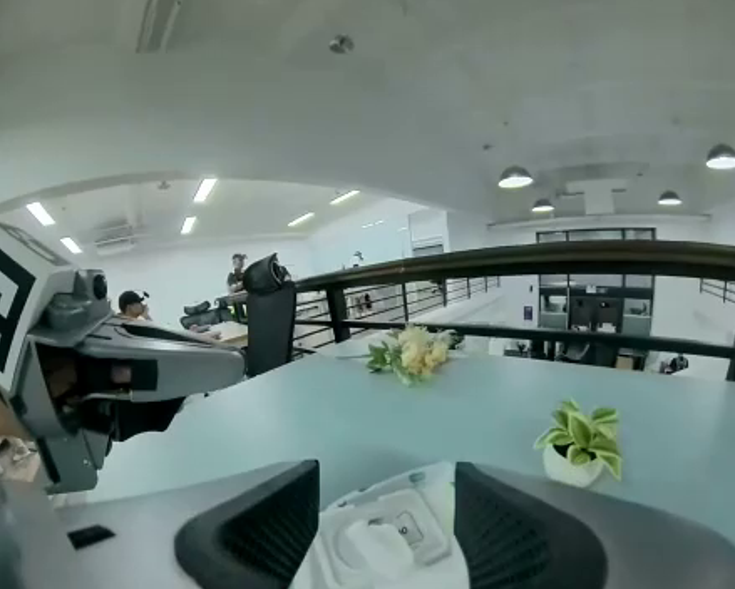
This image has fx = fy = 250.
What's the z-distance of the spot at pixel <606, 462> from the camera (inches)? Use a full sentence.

The camera is separated from the spot at pixel <606, 462> by 5.1 inches.

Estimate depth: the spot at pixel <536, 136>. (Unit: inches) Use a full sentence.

The distance between the lens and the spot at pixel <536, 136> is 141.1 inches.

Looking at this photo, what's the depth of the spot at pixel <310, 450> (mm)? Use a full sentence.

The range from the camera to the spot at pixel <310, 450> is 303 millimetres.

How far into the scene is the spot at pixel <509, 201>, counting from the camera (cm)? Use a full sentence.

From where the picture was taken, the spot at pixel <509, 201> is about 553.2 centimetres away.

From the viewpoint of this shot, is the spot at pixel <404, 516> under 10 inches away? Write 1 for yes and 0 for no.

1

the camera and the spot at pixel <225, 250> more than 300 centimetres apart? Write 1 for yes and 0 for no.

1

